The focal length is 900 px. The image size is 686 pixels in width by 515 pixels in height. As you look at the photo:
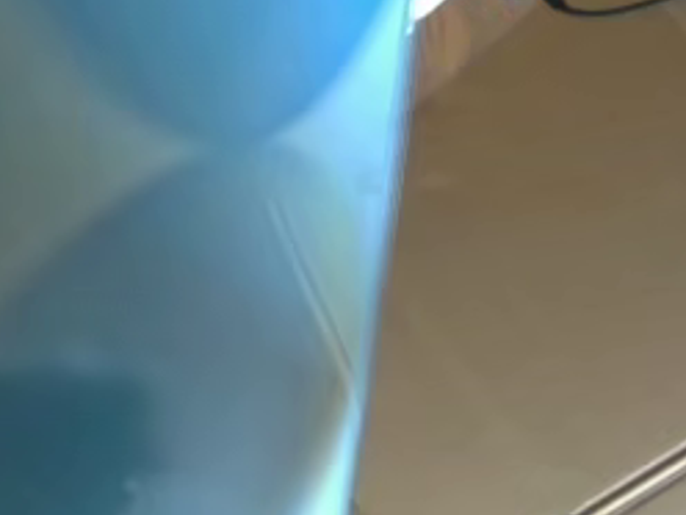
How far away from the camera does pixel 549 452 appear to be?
37.28 inches

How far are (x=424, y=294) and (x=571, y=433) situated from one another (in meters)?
0.20

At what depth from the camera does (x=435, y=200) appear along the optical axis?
958 millimetres

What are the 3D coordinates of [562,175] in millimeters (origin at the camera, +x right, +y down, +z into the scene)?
(217, -82, 929)

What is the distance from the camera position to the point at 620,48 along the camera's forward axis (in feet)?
2.99

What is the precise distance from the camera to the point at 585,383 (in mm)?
935

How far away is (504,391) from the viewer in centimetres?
95.3

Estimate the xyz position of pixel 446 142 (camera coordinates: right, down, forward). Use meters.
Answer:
(0.105, -0.119, 0.953)

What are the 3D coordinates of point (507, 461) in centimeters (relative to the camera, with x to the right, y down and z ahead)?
(16.8, 21.2, 95.7)

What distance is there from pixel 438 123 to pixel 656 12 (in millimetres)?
232

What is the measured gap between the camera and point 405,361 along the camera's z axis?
97.5 cm

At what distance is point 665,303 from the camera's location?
91.3 centimetres

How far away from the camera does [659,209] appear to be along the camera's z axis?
910mm

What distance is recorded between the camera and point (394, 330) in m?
0.97

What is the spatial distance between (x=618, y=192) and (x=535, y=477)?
30.2 centimetres
